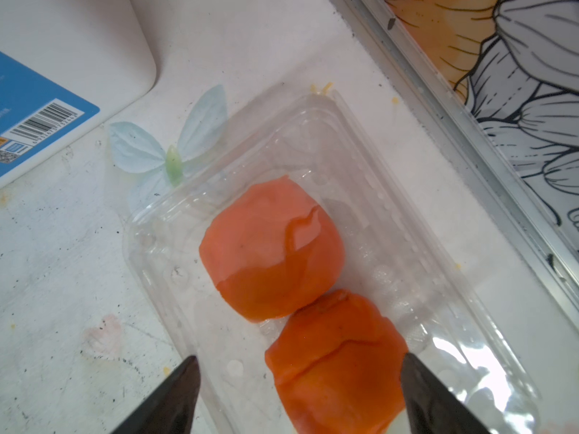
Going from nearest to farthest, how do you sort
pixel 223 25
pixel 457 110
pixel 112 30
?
pixel 112 30
pixel 457 110
pixel 223 25

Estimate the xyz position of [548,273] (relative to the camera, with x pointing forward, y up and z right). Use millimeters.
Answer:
(163, -37, 182)

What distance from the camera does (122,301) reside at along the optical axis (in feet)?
0.673

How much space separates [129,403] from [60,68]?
0.229m

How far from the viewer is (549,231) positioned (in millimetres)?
170

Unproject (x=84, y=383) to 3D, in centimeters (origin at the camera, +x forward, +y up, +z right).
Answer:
(20.4, -13.0, -17.1)

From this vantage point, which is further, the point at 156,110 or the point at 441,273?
the point at 156,110

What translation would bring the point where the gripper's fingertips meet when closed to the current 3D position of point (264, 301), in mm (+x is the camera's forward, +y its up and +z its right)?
(36, 11, -17)

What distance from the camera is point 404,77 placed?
0.633 ft

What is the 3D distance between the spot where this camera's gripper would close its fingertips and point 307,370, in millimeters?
33

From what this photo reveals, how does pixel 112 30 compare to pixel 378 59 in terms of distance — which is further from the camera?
pixel 378 59

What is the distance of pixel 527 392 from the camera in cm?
15.1

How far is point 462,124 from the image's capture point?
0.187 m

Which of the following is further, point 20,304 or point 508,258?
point 20,304

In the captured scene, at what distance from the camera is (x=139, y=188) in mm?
212

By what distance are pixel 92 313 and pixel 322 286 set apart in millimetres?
203

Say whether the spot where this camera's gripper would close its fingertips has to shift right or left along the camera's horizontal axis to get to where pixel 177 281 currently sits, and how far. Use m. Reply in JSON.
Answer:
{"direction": "left", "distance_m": 0.095}

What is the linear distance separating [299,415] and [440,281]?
0.406ft

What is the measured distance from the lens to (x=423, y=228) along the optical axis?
17.4cm

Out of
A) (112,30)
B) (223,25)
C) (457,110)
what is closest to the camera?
(112,30)

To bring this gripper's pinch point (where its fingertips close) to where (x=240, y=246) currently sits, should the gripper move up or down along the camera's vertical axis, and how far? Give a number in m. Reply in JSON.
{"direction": "up", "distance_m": 0.039}

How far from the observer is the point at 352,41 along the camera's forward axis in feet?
0.653

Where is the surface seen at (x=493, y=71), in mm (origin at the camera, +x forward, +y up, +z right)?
(166, 93, 141)

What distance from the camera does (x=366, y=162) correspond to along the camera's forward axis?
0.185 metres

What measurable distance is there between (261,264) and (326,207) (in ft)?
0.255

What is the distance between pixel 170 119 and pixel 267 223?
5.70 inches

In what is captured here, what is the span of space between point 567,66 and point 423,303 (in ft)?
0.488
